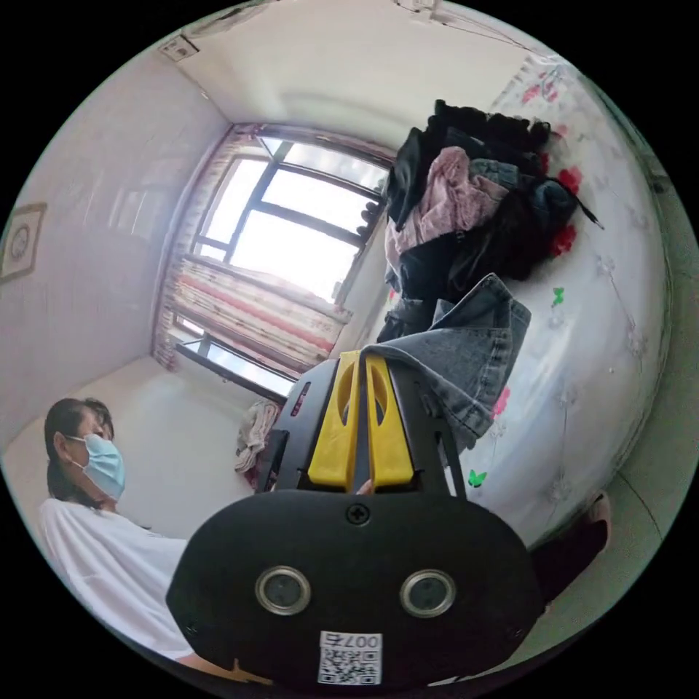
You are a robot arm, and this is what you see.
Q1. From where this photo was taken, how far away is pixel (x=267, y=407)?
A1. It's 1.80 m away.

Q2. Okay, how far behind pixel (x=372, y=192) does pixel (x=204, y=350) sit?
A2. Pixel (x=204, y=350) sits 0.35 m further back.

Q3. In this image, which is closer: pixel (x=341, y=228) or pixel (x=512, y=269)?
A3. The closer one is pixel (x=512, y=269).

Q4. Between pixel (x=372, y=192) and pixel (x=267, y=407), what's the distance?
A4. I'd say 2.49 m.

Q5. Estimate how far pixel (x=302, y=470) lies from pixel (x=204, y=350) in the physical scene.
A5. approx 2.75 m

Q6. Distance of pixel (x=314, y=287) from the lens?
A6. I'd say 2.08 m.

